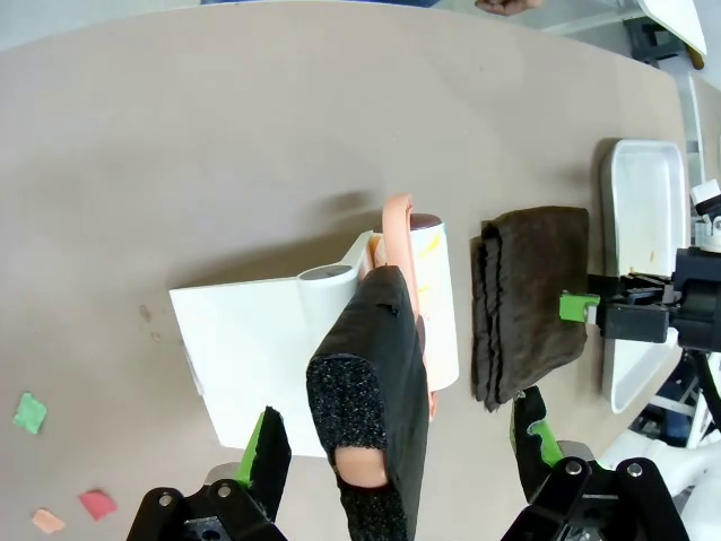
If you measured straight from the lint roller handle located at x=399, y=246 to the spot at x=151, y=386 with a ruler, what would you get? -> roughly 0.160 m
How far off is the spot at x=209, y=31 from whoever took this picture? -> roughly 0.200 m
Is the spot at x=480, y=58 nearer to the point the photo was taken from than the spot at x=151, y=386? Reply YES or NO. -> NO
